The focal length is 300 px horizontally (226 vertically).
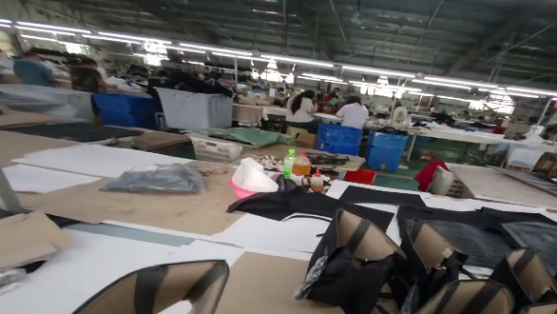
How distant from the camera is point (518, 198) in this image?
1534mm

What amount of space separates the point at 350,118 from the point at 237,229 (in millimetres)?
4459

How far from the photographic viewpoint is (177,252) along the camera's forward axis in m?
0.834

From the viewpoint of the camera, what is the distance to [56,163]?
69.90 inches

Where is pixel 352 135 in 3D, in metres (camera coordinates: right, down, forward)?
(1.071, -0.421, 4.355)

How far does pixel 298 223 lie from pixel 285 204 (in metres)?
0.148

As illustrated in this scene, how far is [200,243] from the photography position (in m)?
0.909

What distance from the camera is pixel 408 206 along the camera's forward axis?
131.8cm

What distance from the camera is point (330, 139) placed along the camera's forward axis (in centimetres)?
420.7

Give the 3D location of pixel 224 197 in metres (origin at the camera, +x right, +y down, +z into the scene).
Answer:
(-0.224, 0.235, 1.331)

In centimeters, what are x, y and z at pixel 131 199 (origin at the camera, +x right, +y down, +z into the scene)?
(-55.7, 23.1, 129.5)

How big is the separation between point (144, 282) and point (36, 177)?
1391mm

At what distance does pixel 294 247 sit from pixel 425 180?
217.7 centimetres

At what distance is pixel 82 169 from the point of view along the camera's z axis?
1725 mm

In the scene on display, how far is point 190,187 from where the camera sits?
55.21 inches

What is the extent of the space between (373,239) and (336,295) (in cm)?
19.5

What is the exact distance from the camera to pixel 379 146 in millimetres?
4252
